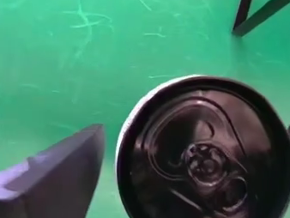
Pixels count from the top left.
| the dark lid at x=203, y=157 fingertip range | 0.017 m |
